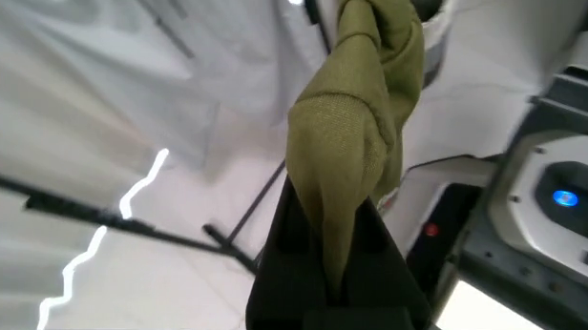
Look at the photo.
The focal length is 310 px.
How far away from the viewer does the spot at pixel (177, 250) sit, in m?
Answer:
Estimated at 1.260 metres.
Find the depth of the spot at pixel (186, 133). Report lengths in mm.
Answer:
It's roughly 875 millimetres from the lens.
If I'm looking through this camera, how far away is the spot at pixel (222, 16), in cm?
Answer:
It's roughly 53.0 centimetres from the lens.
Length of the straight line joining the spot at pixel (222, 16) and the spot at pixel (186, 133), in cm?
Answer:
Looks like 42.3 centimetres.
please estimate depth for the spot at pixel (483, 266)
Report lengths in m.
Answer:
Its depth is about 0.311 metres.
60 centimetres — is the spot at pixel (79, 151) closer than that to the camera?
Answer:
No.
